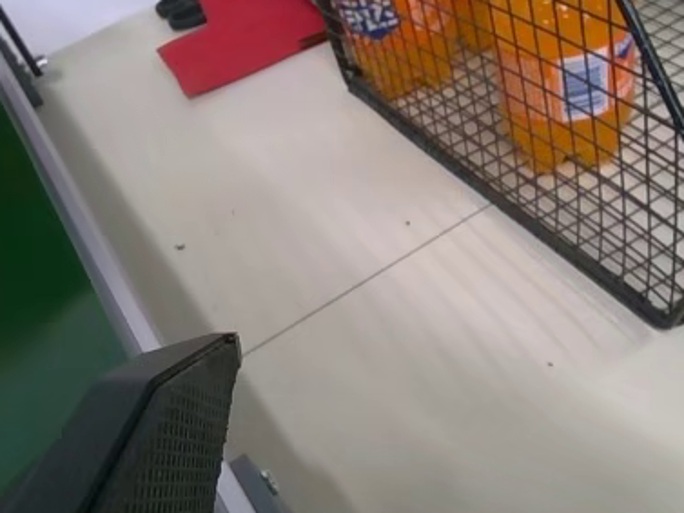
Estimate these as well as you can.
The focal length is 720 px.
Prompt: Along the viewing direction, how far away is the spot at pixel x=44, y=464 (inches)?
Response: 2.7

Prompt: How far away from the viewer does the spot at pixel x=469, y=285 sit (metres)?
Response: 0.306

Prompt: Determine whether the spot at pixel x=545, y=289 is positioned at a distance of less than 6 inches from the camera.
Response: No

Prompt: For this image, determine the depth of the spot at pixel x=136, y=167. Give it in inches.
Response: 17.8

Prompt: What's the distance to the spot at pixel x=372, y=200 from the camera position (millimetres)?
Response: 364

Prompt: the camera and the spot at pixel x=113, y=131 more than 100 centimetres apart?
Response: No

